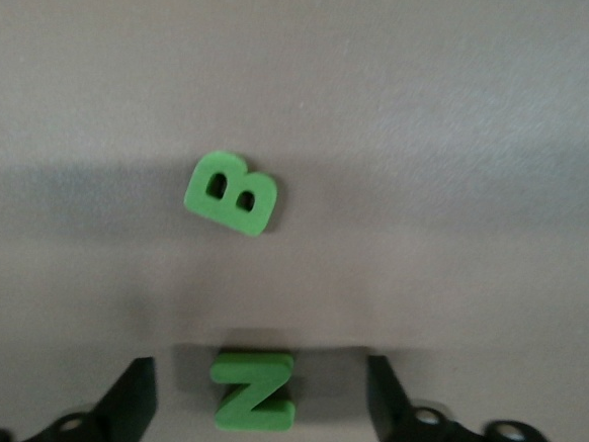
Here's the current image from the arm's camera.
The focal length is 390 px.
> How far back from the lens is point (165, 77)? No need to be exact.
approx. 15 cm
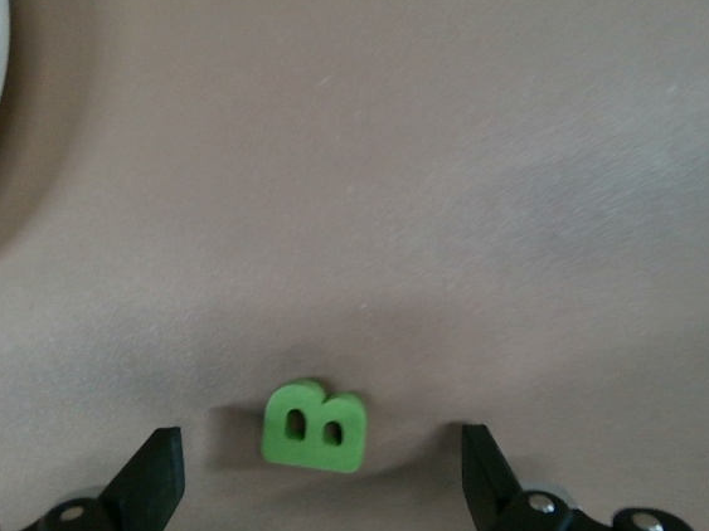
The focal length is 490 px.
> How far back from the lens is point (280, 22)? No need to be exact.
approx. 17 cm
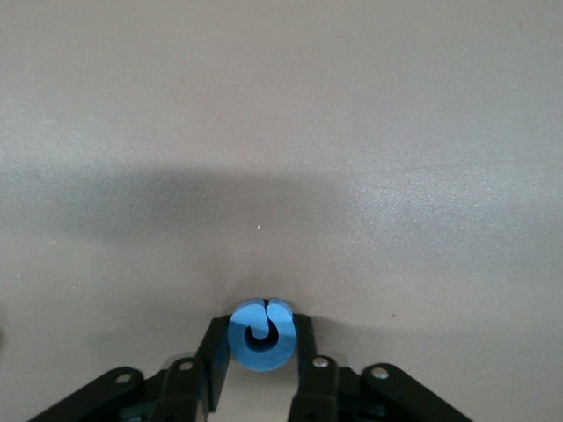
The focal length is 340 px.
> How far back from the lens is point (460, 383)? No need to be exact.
approx. 16 cm
